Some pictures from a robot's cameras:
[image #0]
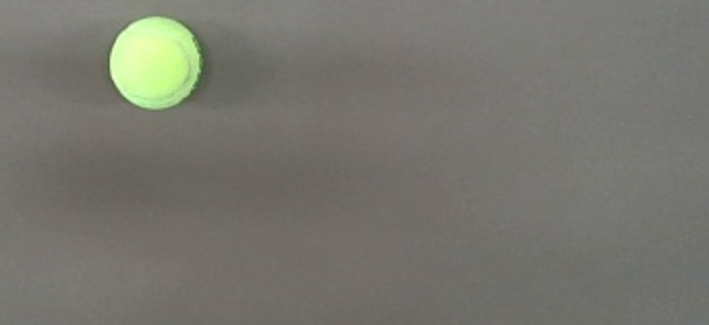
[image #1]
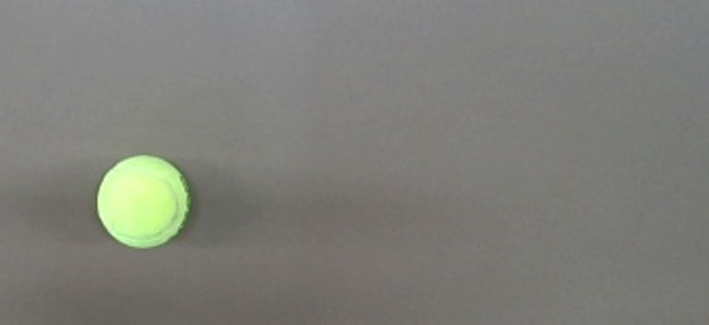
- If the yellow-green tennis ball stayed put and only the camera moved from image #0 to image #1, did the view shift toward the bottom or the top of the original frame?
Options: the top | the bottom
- the top
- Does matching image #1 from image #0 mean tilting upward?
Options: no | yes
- yes
